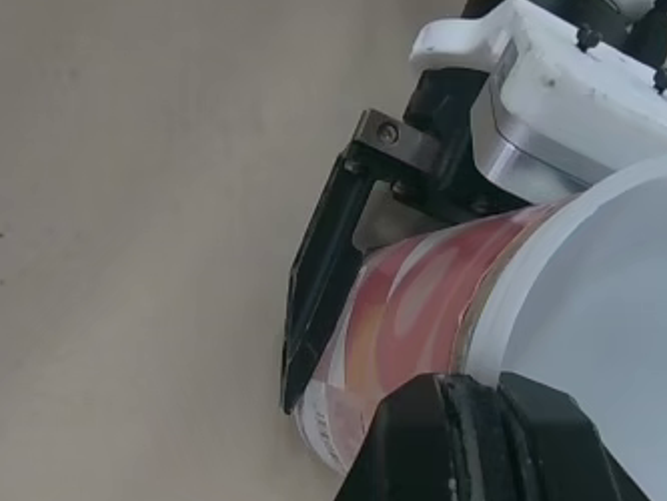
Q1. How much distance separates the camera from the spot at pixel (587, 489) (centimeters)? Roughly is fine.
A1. 6 cm

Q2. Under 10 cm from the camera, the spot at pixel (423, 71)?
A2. No

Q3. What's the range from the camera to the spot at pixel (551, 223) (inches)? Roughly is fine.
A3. 4 in

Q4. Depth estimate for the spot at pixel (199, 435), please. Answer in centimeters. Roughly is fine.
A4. 24 cm

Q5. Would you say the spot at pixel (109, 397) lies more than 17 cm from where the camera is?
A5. Yes

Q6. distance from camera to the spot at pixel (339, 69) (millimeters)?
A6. 252 mm

